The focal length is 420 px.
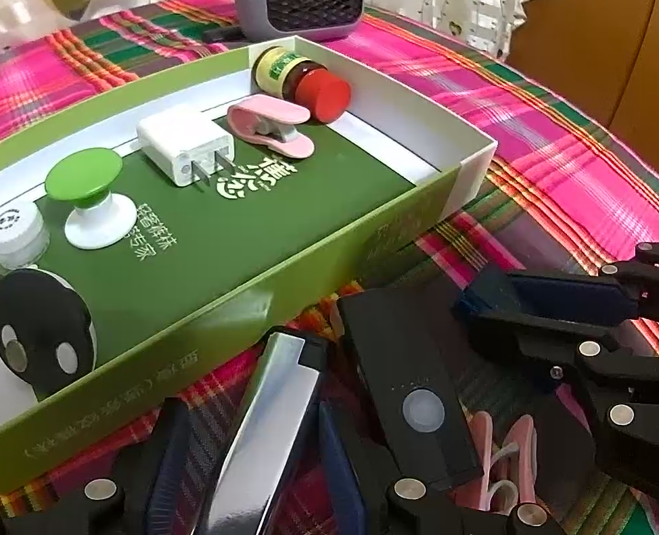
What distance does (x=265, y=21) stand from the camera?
0.915 feet

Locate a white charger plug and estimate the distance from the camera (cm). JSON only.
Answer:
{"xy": [184, 148], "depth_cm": 16.8}

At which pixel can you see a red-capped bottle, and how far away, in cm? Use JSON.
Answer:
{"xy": [306, 80], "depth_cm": 21.0}

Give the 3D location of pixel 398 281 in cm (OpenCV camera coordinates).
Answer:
(2.7, 0.5, 16.3)

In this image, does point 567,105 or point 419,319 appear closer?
point 419,319

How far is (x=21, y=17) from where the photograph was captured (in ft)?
1.025

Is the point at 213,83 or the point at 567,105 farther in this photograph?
the point at 567,105

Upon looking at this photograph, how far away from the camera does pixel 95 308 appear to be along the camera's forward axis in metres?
0.134

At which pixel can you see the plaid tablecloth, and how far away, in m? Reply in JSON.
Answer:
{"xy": [556, 168], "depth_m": 0.243}

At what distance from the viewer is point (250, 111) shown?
0.628ft

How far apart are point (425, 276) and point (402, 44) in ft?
0.930

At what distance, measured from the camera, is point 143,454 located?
0.261ft

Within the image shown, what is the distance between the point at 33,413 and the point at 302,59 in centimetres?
21.5

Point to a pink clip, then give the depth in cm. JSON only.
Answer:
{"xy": [524, 458], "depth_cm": 10.6}

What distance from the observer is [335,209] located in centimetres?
18.3

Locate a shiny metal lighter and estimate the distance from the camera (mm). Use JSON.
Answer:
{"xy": [262, 452], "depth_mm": 105}

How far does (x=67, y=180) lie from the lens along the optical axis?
135 mm

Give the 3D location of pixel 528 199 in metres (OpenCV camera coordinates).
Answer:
(0.113, -0.039, 0.213)

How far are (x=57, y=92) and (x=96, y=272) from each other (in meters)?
0.203

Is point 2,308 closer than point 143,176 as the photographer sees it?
Yes

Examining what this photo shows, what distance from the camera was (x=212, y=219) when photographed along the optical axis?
0.169m

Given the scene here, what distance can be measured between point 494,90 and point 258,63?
200 mm
